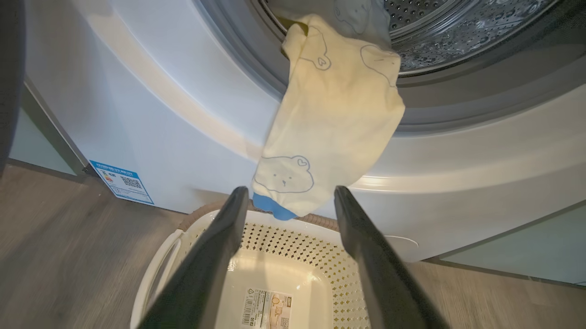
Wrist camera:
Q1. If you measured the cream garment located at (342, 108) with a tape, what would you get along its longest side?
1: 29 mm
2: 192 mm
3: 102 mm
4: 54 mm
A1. 2

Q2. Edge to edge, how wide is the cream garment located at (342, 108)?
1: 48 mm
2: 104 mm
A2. 2

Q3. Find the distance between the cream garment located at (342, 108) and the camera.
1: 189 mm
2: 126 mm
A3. 1

